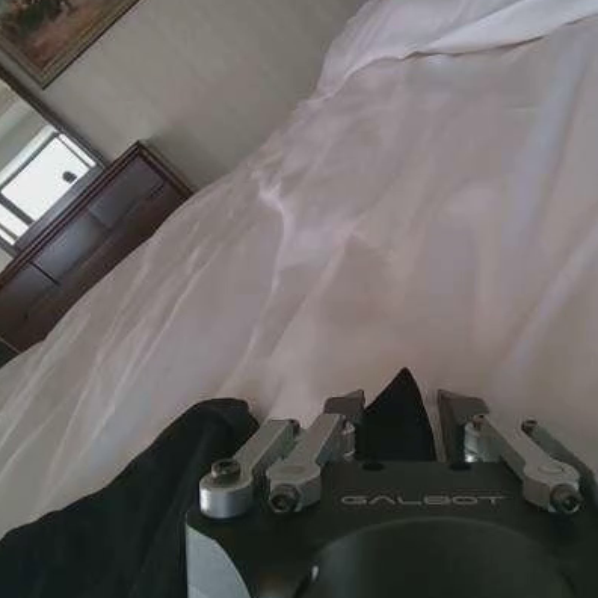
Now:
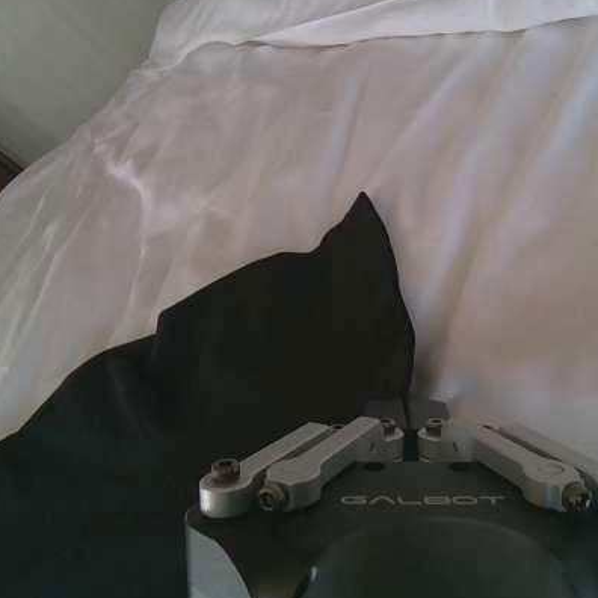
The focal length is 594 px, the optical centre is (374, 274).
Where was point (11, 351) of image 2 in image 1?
[125, 386]
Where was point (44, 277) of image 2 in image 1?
[175, 304]
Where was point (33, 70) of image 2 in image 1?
[218, 109]
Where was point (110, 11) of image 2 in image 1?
[289, 55]
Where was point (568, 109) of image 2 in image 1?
out of view
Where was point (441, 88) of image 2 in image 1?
out of view
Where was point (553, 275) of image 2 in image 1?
out of view
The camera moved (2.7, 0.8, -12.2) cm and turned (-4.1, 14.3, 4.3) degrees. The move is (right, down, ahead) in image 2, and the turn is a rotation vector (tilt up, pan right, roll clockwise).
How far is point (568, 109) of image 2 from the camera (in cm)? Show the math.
Same point in image 1: out of view, so can't triangulate
Estimated depth ≈ 27.0 cm
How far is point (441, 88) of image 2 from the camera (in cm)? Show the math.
Same point in image 1: out of view, so can't triangulate
Estimated depth ≈ 35.4 cm
